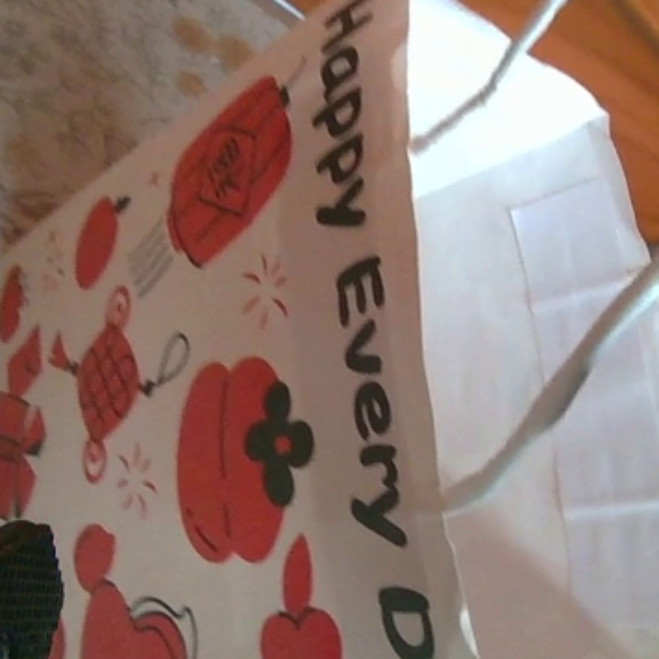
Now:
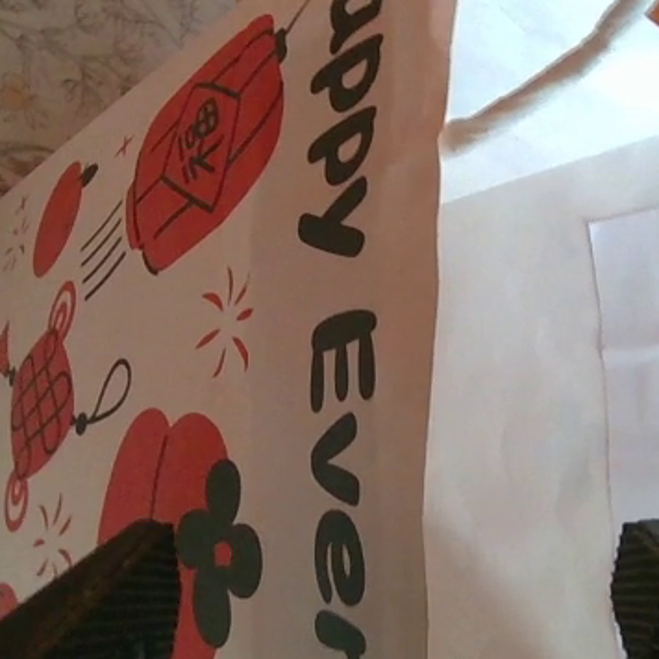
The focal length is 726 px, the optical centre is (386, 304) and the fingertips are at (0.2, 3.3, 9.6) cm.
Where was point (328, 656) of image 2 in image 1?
[370, 471]
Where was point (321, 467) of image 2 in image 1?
[352, 358]
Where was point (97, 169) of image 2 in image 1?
[129, 199]
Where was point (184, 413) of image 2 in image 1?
[239, 359]
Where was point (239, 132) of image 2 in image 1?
[258, 159]
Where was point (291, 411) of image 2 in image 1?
[325, 333]
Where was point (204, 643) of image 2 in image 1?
[275, 507]
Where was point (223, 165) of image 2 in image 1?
[246, 183]
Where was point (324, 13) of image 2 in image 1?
[316, 74]
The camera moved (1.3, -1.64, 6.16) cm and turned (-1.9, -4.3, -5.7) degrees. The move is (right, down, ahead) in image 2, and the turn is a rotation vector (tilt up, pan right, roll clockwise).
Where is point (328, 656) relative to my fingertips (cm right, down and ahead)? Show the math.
In image 1: (370, 471)
Lens distortion: small
Without the rotation = (370, 471) rotated by (1.9, 4.3, 5.7) degrees = (409, 446)
Parallax in y = 446 - 656 = -210 px
Pixels from centre = 446 - 304 = 142 px
Depth = (focal length * move down - pixels from centre * move ahead) / parallax = (726 * (-1.64) - 142 * 6.16) / (-210) = (-1190.64 - 874.72) / (-210) = -2065.36 / (-210) = 9.8 cm
Right of the camera = (x - centre x) * depth / focal length = (328 - 386) * 9.8 / 726 = -0.8 cm
Down from the camera = (y - centre y) * depth / focal length = (656 - 304) * 9.8 / 726 = 4.8 cm
Offset = (right, down, depth) - fingertips = (-0.8, 4.8, 9.8) - (0.2, 3.3, 9.6) = (-1.0, 1.5, 0.2) cm
Is that point where the fingertips would close? maybe
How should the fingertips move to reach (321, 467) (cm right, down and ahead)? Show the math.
In image 1: (352, 358)
Lens distortion: small
Without the rotation = (352, 358) rotated by (1.9, 4.3, 5.7) degrees = (402, 333)
Parallax in y = 333 - 467 = -134 px
Pixels from centre = 333 - 304 = 29 px
Depth = (focal length * move down - pixels from centre * move ahead) / parallax = (726 * (-1.64) - 29 * 6.16) / (-134) = (-1190.64 - 178.64) / (-134) = -1369.28 / (-134) = 10.2 cm
Right of the camera = (x - centre x) * depth / focal length = (321 - 386) * 10.2 / 726 = -0.9 cm
Down from the camera = (y - centre y) * depth / focal length = (467 - 304) * 10.2 / 726 = 2.3 cm
Offset = (right, down, depth) - fingertips = (-0.9, 2.3, 10.2) - (0.2, 3.3, 9.6) = (-1.1, -1.0, 0.6) cm
Is that point where the fingertips would close? maybe
